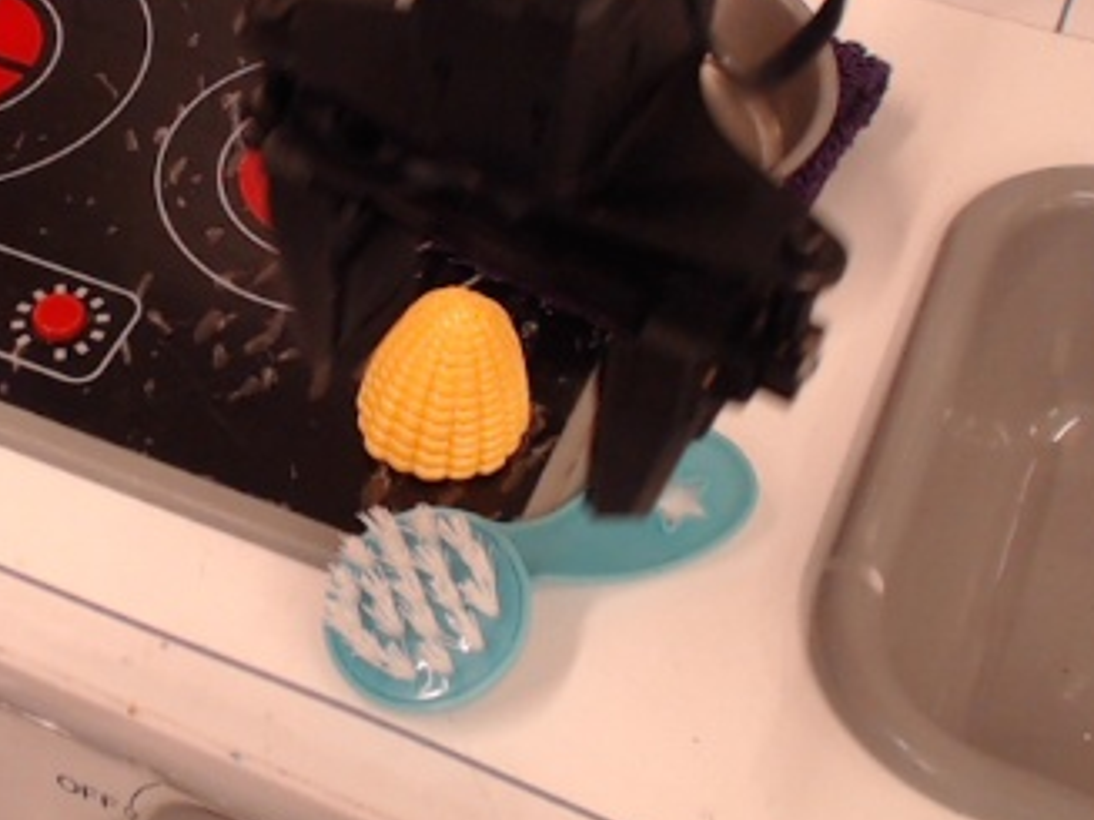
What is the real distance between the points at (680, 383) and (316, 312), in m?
0.073
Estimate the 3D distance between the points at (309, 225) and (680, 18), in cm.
7.0
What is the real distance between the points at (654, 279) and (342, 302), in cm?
6.0
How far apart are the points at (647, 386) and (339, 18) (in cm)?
7.6
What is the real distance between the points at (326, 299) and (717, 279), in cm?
7.3
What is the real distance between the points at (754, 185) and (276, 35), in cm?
7.9
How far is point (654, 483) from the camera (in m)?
0.324
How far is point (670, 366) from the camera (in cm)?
30.0
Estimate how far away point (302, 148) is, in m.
0.327
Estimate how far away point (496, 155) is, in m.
0.300
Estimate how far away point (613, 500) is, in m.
0.333
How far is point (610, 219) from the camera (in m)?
0.296
